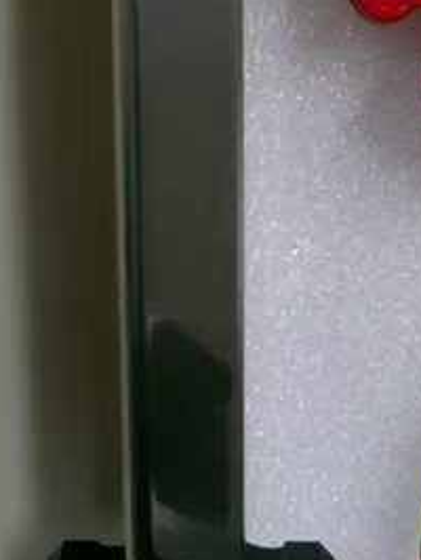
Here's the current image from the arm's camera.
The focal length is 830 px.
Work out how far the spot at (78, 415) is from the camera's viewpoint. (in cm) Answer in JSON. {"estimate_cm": 11.7}
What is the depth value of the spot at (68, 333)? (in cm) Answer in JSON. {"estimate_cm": 11.3}
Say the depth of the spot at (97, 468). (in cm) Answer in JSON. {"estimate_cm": 12.0}
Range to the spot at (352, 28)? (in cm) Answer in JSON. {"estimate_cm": 12.8}
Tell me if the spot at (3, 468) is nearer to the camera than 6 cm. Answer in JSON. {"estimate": false}
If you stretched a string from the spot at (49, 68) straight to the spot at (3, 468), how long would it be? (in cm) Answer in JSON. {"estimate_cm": 5.3}
